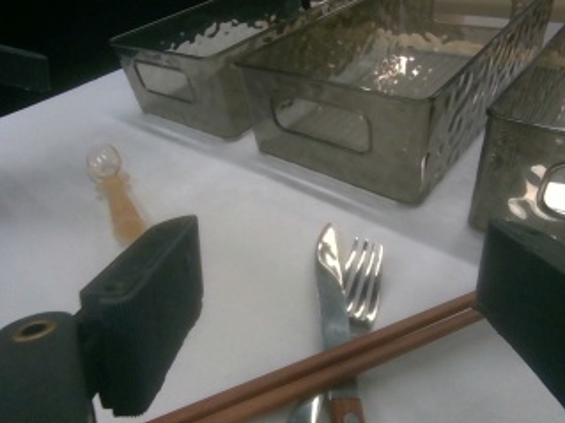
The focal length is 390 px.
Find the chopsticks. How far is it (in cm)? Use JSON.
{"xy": [355, 360], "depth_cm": 16.9}
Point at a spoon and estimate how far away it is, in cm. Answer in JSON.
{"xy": [114, 199], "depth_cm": 29.5}
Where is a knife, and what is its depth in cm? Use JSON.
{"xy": [332, 289], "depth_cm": 20.6}
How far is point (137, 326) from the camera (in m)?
0.065
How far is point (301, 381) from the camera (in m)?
0.164
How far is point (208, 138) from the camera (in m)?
0.356
